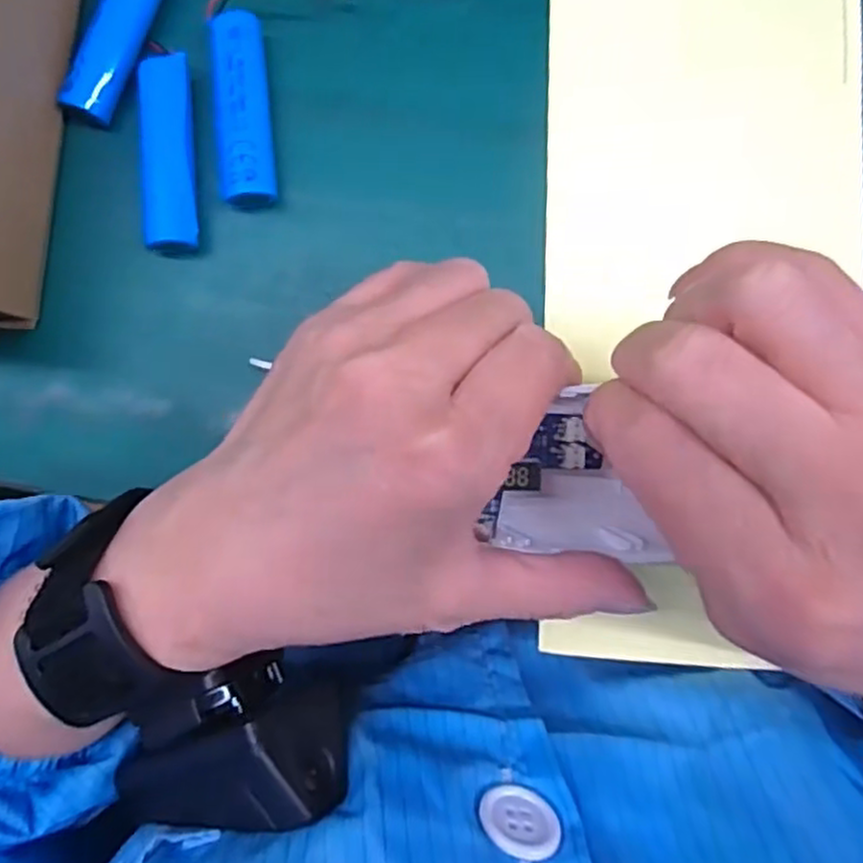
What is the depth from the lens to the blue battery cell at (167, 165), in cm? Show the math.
Opposite edges: (161, 55), (171, 252)
Real size parallel to the image plane ≈ 7.1 cm
Size in the image = √((171 - 161)² + (252 - 55)²) = 197 px
Focal length ≈ 700 px
Depth = focal length · real size / size in the image = 700 · 7.1 / 197 = 25.2 cm
